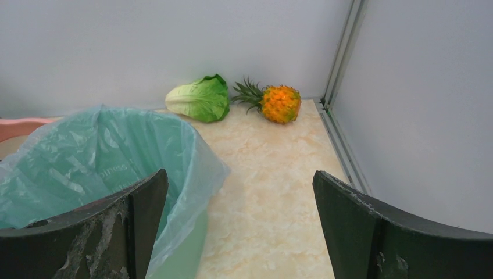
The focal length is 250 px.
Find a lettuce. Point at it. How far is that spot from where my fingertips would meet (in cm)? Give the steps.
Where the fingertips would meet: at (239, 175), depth ~ 14.9 cm
Lettuce: at (197, 100), depth ~ 67.3 cm
Forward = object depth - fingertip depth = 67.3 - 14.9 = 52.4 cm
Right of the fingertips ~ -12.6 cm
Down from the fingertips ~ -13.0 cm
Total distance = sqrt(forward**2 + right**2 + down**2) = sqrt(52.4**2 + (-12.6)**2 + (-13.0)**2) = 55.4 cm
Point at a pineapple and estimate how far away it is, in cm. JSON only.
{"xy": [276, 101], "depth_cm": 65.0}
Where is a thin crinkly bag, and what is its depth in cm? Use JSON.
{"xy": [88, 154], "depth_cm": 36.5}
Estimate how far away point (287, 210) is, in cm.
54.4
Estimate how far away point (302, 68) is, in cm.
72.8
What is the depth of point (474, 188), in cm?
37.4
